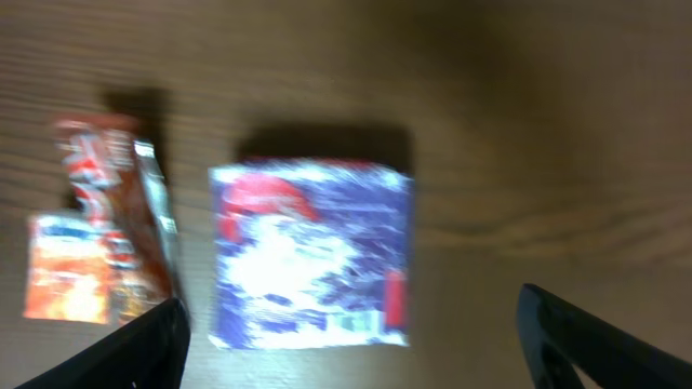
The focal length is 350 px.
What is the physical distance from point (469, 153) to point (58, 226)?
0.972 ft

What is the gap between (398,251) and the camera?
0.735 ft

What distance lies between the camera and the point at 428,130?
0.887ft

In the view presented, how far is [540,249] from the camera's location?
0.289 metres

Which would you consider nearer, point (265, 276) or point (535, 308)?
point (535, 308)

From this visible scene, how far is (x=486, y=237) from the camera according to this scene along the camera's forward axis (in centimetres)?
28.4

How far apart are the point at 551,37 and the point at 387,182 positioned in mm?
181

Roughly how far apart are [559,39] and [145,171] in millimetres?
320

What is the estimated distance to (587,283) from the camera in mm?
296

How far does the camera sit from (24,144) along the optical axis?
0.814 ft

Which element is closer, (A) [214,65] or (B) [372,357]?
(A) [214,65]

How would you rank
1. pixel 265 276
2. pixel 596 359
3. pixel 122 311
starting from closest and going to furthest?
pixel 596 359, pixel 265 276, pixel 122 311

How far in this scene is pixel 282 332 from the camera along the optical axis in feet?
0.722

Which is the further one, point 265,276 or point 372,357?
point 372,357

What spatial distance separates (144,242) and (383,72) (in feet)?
0.683

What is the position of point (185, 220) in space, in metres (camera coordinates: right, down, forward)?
(-0.119, 0.021, 0.264)

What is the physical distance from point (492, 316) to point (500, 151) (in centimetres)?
13.7

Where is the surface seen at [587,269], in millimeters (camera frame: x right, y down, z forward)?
(208, 65, 295)

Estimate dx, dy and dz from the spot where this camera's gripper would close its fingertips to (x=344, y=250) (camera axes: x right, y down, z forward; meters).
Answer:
(0.001, 0.000, 0.122)

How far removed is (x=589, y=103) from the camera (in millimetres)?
278

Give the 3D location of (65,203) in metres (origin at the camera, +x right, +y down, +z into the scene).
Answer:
(-0.204, 0.008, 0.255)

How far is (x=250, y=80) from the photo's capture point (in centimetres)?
25.6

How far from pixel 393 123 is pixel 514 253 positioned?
0.482ft

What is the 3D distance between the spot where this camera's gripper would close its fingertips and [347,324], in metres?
0.138

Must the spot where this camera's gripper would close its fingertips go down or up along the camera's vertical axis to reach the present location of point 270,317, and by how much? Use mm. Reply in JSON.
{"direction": "down", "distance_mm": 42}

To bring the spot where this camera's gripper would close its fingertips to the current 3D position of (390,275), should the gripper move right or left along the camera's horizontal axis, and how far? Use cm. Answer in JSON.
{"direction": "right", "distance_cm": 3.1}

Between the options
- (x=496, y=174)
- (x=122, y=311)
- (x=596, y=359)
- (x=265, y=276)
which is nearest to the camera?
(x=596, y=359)
